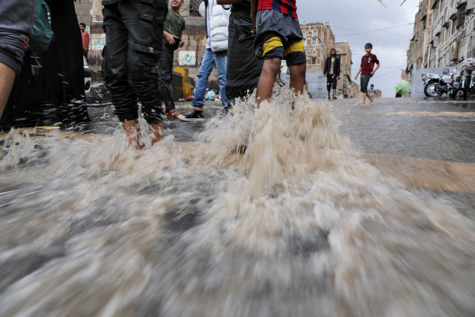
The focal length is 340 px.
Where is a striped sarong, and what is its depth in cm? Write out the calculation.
Location: (241, 57)
Edges: (240, 11), (241, 97)
Apparent size = sqrt((241 - 240)**2 + (97 - 11)**2) = 86 px
Physical size ~ 79.7 cm
Distance = focal length * physical size / apparent size = 340 * 79.7 / 86 = 315.1 cm
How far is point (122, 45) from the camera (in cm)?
260.2
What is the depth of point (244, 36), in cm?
310.5
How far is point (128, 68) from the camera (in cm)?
260.3
